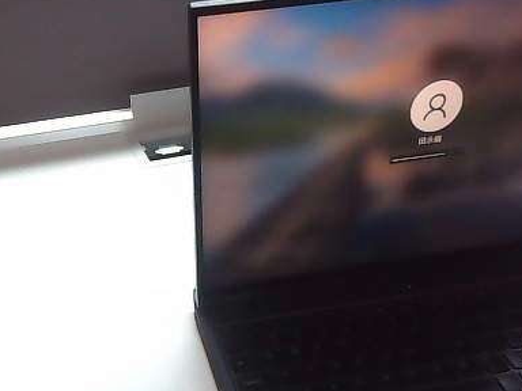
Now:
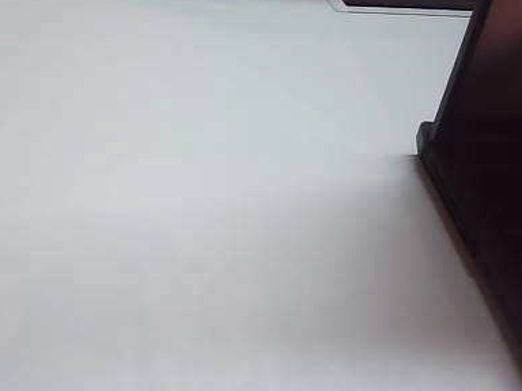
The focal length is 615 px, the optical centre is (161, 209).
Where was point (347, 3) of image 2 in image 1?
[149, 157]
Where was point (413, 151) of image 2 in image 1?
[195, 306]
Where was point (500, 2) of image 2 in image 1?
[207, 217]
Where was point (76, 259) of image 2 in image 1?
out of view
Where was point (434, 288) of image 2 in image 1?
out of view
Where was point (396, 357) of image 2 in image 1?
out of view
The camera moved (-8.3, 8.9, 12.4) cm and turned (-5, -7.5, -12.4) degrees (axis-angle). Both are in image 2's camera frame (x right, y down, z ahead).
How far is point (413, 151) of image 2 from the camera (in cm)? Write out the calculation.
Same point in image 1: (195, 306)
Lens distortion: small
Corrected for the turn = (195, 306) rotated by (5, 7.5, 12.4) degrees = (259, 267)
Shift in x = 259 - 413 = -154 px
Pixels from centre = 259 - 161 = 98 px
Depth = (focal length * move right - pixels from centre * move ahead) / shift = (615 * (-8.3) - 98 * 12.4) / (-154) = (-5104.5 - 1215.2) / (-154) = -6319.7 / (-154) = 41.0 cm
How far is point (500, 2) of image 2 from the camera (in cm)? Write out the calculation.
Same point in image 1: (207, 217)
Lens distortion: small
Corrected for the turn = (207, 217) rotated by (5, 7.5, 12.4) degrees = (292, 182)
Shift in x = 292 - 500 = -208 px
Pixels from centre = 292 - 161 = 131 px
Depth = (focal length * move right - pixels from centre * move ahead) / shift = (615 * (-8.3) - 131 * 12.4) / (-208) = (-5104.5 - 1624.4) / (-208) = -6728.9 / (-208) = 32.4 cm
